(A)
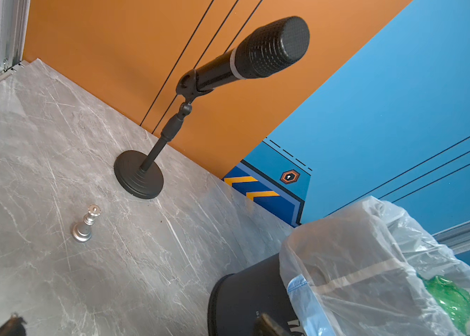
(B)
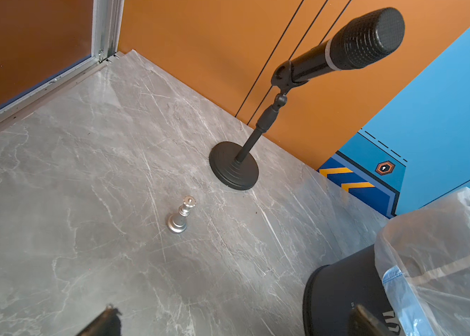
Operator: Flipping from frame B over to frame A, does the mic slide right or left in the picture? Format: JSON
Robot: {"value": "left"}
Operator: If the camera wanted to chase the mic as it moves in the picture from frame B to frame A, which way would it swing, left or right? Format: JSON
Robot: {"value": "left"}
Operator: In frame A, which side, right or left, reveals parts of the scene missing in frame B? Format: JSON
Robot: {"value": "right"}
